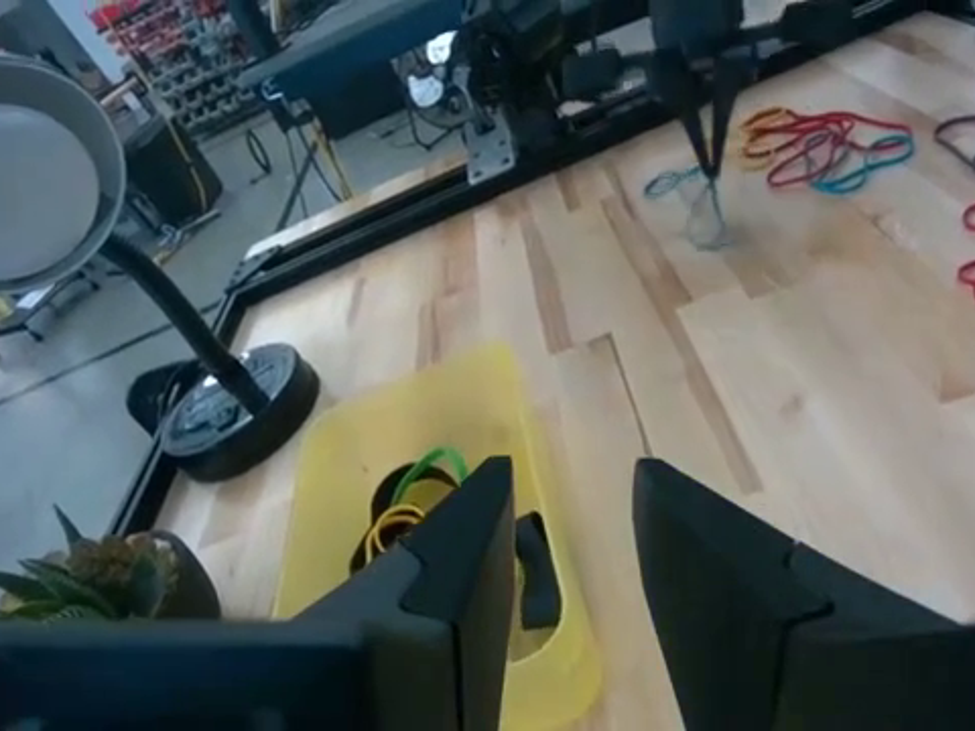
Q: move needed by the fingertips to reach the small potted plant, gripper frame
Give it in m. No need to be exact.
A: 0.19 m left, then 0.14 m down, then 0.16 m forward
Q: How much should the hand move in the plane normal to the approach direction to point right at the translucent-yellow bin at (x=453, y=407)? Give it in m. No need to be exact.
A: 0.05 m left, then 0.09 m down
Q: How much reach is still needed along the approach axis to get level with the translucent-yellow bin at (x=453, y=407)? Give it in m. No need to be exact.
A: 0.25 m
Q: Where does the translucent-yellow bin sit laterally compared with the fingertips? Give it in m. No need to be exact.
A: 0.05 m left
